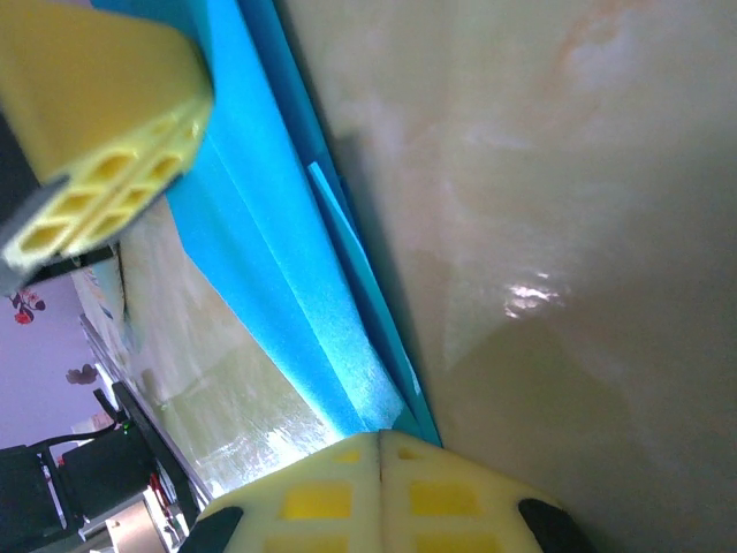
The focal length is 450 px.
Compare the depth of the point at (92, 232) and the point at (586, 75). Which is farther? Answer in a sentence.
=> Of the two, the point at (92, 232) and the point at (586, 75), the farther is the point at (92, 232).
Give me the range from the camera to the point at (248, 376). Answer in a sentence.
=> Along the camera's viewing axis, the point at (248, 376) is 15.2 cm out.
Let me check the distance from the point at (261, 37) to the point at (582, 169). Answer in a sentence.
=> Measured point to point, the point at (261, 37) and the point at (582, 169) are 6.0 cm apart.
What's the depth to the point at (646, 52)? Answer in a sentence.
=> The point at (646, 52) appears at a camera distance of 4.0 cm.
Give an estimate of the distance between the point at (248, 376) and the point at (382, 252). Reply in plain English.
=> Straight-line distance, the point at (248, 376) to the point at (382, 252): 9.5 cm.
Say the depth of the point at (382, 252). Answer in a sentence.
=> As far as I can tell, the point at (382, 252) is 7.7 cm from the camera.
